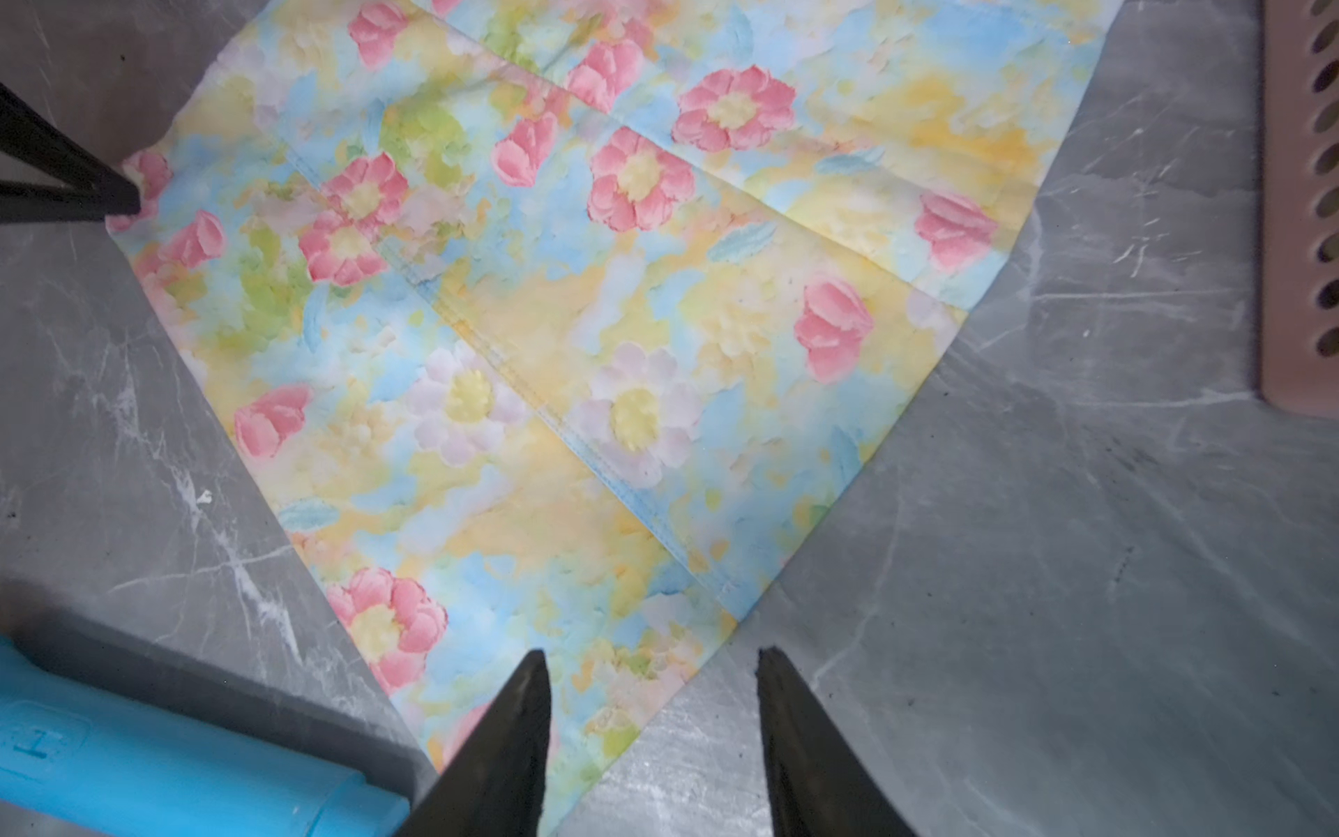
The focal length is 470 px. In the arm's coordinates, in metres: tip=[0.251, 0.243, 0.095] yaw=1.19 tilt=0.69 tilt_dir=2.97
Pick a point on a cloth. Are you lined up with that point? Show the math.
Cloth: at (565, 268)
Where the gripper would land if it went straight down: (686, 599)
Error right in the image ~ -0.051 m
Error up in the image ~ 0.127 m
Image right, in the arm's axes = (cos(yaw), sin(yaw)) = (cos(1.19), sin(1.19)) = (0.372, 0.928)
Image up, in the arm's axes = (-sin(yaw), cos(yaw)) = (-0.928, 0.372)
Move = error right * image right + error up * image up = -0.051 * (0.372, 0.928) + 0.127 * (-0.928, 0.372) = (-0.137, 0.000) m
New position = tip + move = (0.251, 0.243) + (-0.137, 0.000) = (0.114, 0.243) m
Distance to move = sqrt((-0.137)**2 + 0.000**2) = 0.137 m
Lined up (within 0.02 m)? 0.137 >= 0.02, so no
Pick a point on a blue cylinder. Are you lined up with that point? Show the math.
Blue cylinder: at (104, 762)
Where the gripper would land if it went straight down: (686, 599)
Error right in the image ~ -0.204 m
Error up in the image ~ -0.051 m
Image right, in the arm's axes = (cos(yaw), sin(yaw)) = (cos(1.19), sin(1.19)) = (0.372, 0.928)
Image up, in the arm's axes = (-sin(yaw), cos(yaw)) = (-0.928, 0.372)
Move = error right * image right + error up * image up = -0.204 * (0.372, 0.928) + (-0.051) * (-0.928, 0.372) = (-0.029, -0.208) m
New position = tip + move = (0.251, 0.243) + (-0.029, -0.208) = (0.222, 0.035) m
Distance to move = sqrt((-0.029)**2 + (-0.208)**2) = 0.210 m
Lined up (within 0.02 m)? 0.210 >= 0.02, so no
